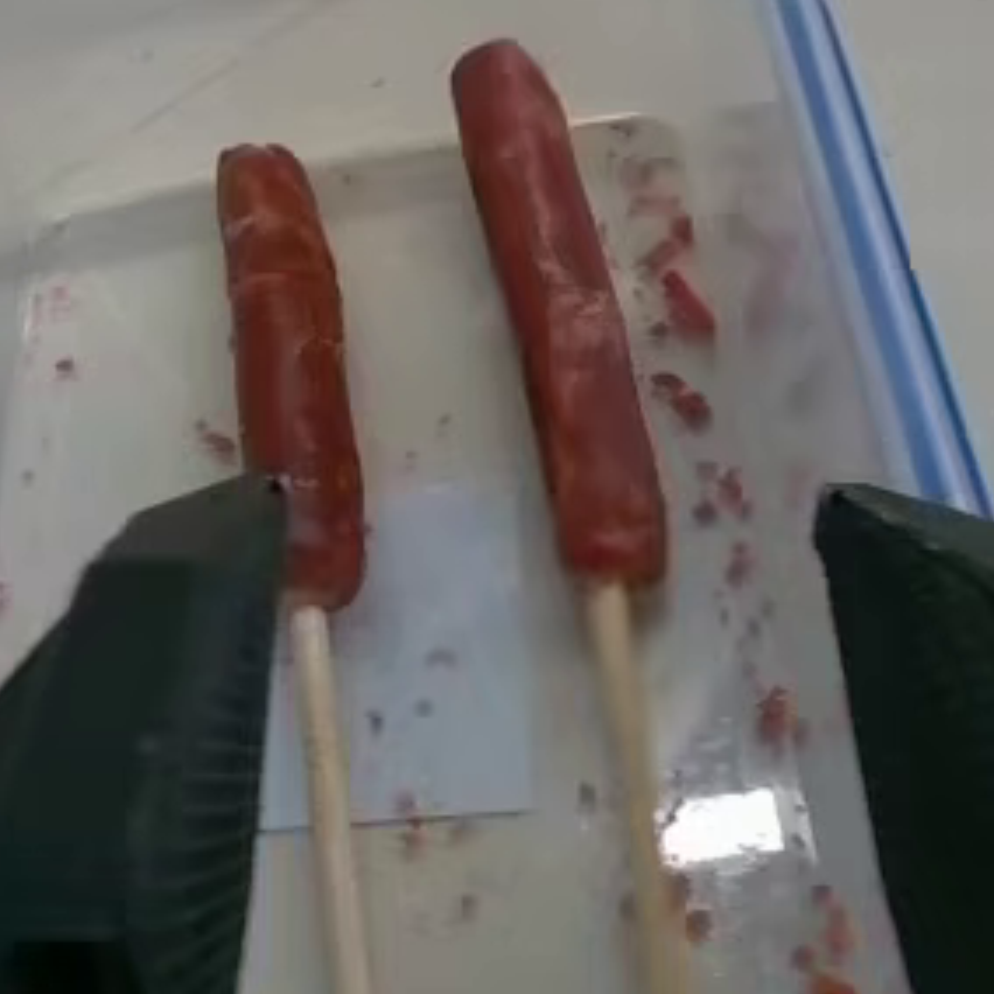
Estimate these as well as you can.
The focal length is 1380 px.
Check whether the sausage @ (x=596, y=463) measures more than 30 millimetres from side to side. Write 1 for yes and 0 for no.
0
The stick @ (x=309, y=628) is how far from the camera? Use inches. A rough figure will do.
7
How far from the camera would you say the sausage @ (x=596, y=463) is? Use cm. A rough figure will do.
18
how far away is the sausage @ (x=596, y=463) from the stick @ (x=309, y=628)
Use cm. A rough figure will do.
4
